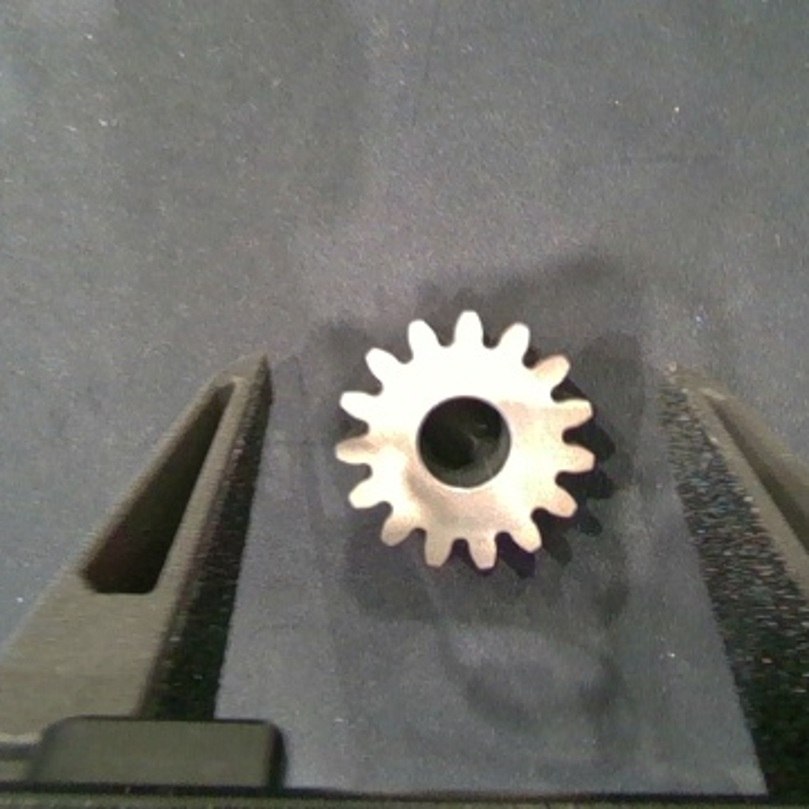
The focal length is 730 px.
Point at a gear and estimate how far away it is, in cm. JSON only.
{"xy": [464, 450], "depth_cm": 13.8}
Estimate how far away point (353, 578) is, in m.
0.146
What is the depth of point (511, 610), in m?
0.145
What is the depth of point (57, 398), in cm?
14.4
